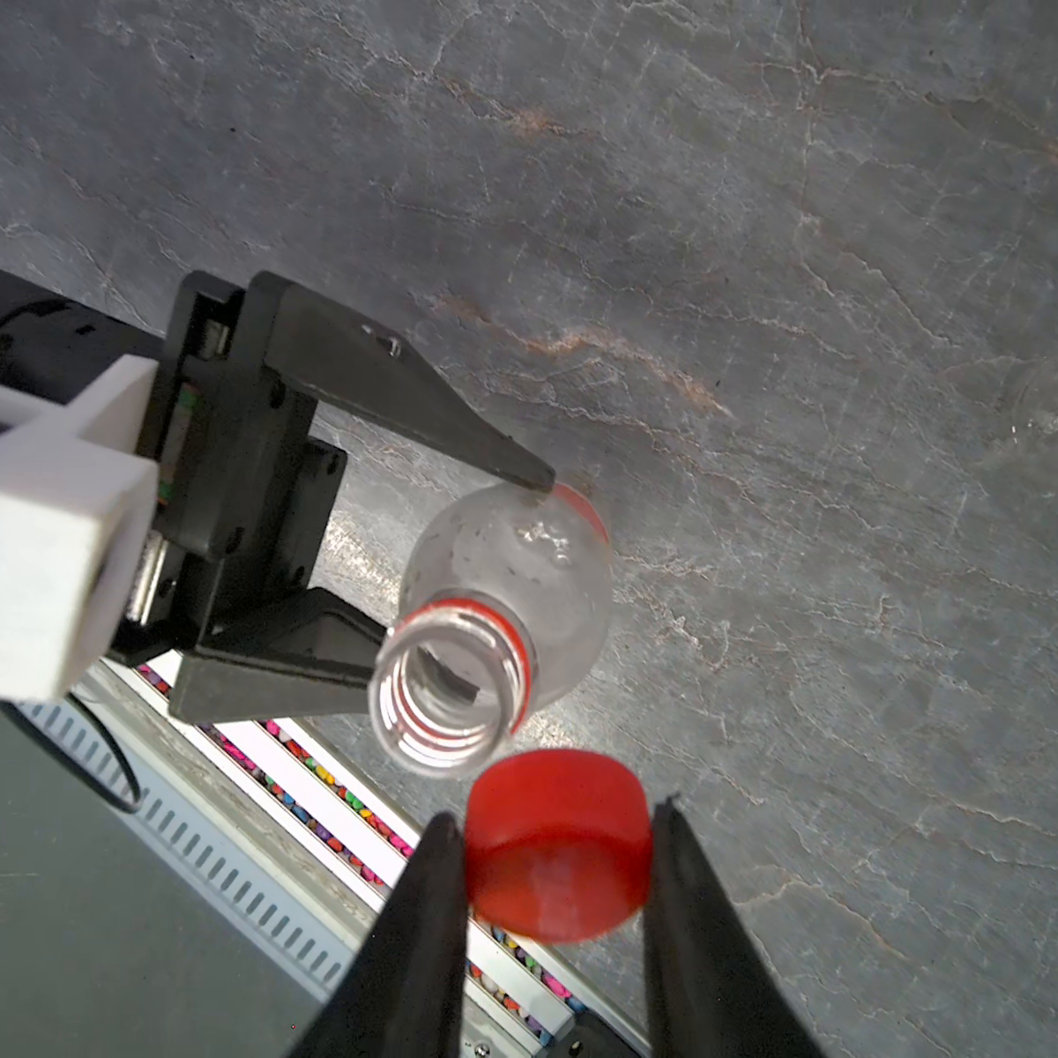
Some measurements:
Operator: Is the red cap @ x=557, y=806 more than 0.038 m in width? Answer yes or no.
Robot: no
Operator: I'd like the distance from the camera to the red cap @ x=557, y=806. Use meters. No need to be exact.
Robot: 0.09 m
